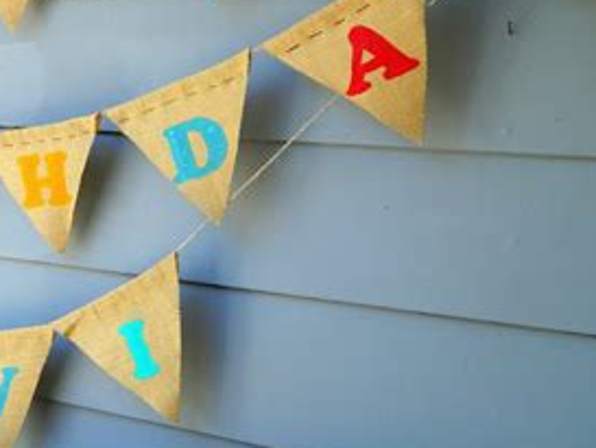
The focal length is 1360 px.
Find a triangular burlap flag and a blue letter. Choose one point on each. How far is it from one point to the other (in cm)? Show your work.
Triangular burlap flag: pixel (370, 46), depth ≈ 144.1 cm
Blue letter: pixel (186, 149), depth ≈ 153.8 cm
Difference across the image ≈ 22.1 cm
Depth difference = 153.8 - 144.1 = 9.7 cm
Total distance = √(difference across the image² + depth difference²) = √(22.1² + 9.7²) = 24.1 cm
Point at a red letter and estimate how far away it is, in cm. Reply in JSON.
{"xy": [374, 60], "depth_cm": 144.0}
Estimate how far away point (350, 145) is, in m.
1.511
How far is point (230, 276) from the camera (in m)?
1.581
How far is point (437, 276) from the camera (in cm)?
146.7
